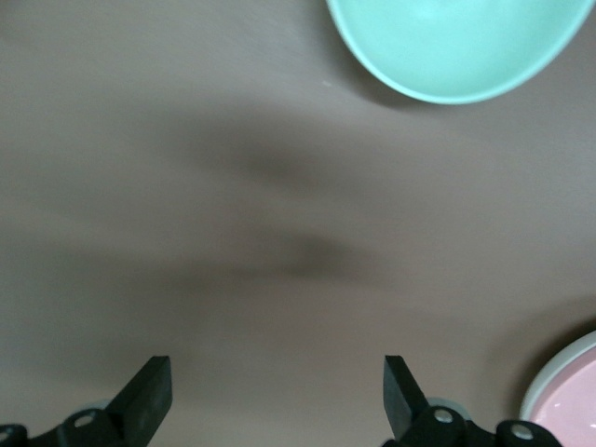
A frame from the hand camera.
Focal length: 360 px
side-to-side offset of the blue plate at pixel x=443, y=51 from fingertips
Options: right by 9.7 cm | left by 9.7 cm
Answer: right by 9.7 cm
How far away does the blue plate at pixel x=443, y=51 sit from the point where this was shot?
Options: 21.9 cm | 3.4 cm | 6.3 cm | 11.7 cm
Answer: 21.9 cm
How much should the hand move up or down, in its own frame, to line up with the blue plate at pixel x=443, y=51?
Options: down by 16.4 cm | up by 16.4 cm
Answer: up by 16.4 cm
